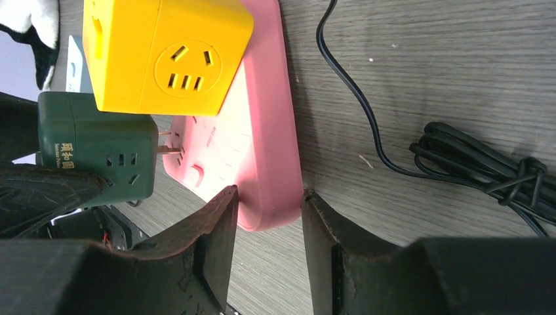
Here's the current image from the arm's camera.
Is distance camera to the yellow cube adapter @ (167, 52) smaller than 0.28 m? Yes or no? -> yes
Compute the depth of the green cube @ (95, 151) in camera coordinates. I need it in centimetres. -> 15.1 cm
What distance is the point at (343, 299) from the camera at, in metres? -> 0.064 m
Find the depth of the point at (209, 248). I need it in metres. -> 0.085 m
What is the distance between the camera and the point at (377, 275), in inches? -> 1.8 in
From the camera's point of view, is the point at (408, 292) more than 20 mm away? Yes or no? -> yes
